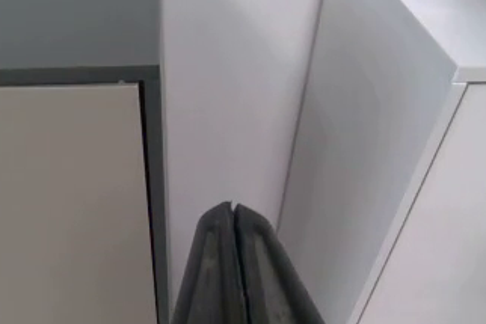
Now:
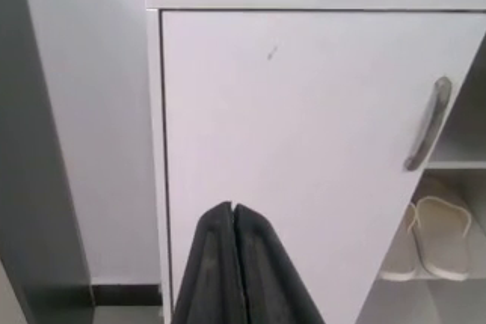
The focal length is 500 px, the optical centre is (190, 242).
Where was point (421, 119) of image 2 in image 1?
out of view
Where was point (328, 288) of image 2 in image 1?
out of view
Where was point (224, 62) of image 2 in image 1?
out of view
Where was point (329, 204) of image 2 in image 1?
out of view
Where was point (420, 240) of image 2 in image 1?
out of view
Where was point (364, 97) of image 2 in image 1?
out of view
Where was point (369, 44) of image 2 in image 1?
out of view
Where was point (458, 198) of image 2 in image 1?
out of view
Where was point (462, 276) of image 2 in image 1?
out of view
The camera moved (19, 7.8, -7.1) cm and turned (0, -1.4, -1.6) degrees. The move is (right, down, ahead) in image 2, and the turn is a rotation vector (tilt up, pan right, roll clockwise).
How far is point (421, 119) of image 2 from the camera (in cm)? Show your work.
Match in image 1: out of view, so can't triangulate
Depth ≈ 41.6 cm
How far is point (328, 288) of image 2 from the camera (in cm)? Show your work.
Match in image 1: out of view, so can't triangulate
Depth ≈ 59.5 cm
